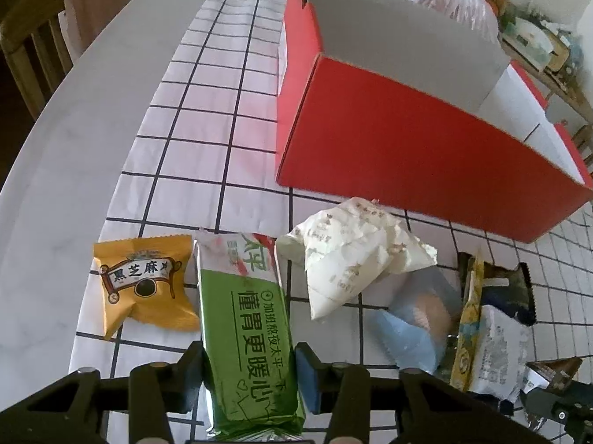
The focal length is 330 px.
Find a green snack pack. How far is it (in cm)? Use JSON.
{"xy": [252, 383], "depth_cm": 12.7}
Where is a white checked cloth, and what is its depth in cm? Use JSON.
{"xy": [200, 164], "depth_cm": 22.9}
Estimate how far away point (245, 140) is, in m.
0.245
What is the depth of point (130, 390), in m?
0.081
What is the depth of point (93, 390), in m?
0.078
